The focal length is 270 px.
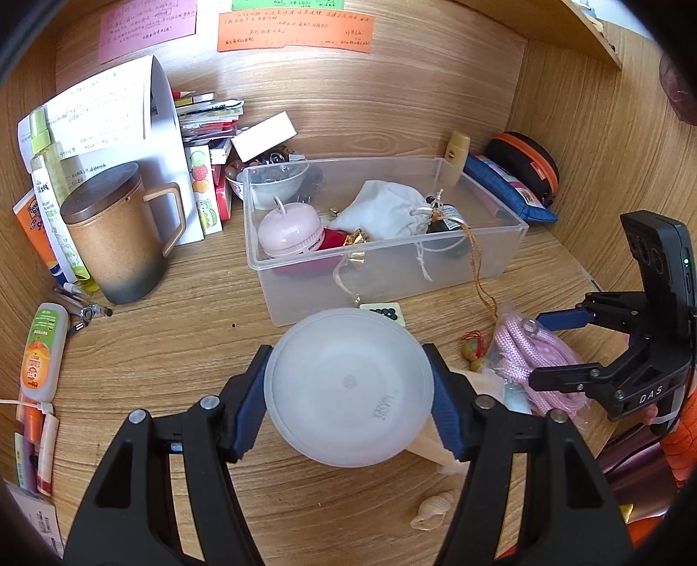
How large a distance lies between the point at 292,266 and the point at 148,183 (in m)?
0.185

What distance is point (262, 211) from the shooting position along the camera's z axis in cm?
28.8

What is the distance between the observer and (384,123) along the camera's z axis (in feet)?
1.154

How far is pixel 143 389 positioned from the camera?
5.67 inches

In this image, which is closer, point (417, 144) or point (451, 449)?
point (451, 449)

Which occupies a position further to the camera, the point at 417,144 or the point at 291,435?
the point at 417,144

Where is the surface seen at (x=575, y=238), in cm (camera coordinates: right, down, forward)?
(37.8, -7.2, 32.3)

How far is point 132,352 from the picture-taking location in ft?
0.530

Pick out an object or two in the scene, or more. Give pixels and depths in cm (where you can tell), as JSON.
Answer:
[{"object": "pink rope", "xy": [539, 362]}, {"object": "pink round gadget", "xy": [289, 232], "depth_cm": 21.8}, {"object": "brown mug", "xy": [118, 234]}, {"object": "white pouch", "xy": [383, 208], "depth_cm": 25.3}, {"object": "translucent white round lid", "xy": [349, 392], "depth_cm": 9.0}, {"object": "clear plastic bin", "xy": [448, 270]}]

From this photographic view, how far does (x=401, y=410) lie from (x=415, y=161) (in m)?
0.293

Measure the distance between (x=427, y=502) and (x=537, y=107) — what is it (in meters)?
0.563

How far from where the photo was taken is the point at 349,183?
0.295 m

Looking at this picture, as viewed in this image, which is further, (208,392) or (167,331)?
(167,331)

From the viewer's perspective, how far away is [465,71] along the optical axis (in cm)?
30.6

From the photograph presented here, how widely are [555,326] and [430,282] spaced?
0.414ft

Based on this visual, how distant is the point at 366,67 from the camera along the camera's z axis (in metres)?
0.280

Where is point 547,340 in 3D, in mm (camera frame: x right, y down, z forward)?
(163, 48, 171)

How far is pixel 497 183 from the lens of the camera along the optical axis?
0.344m
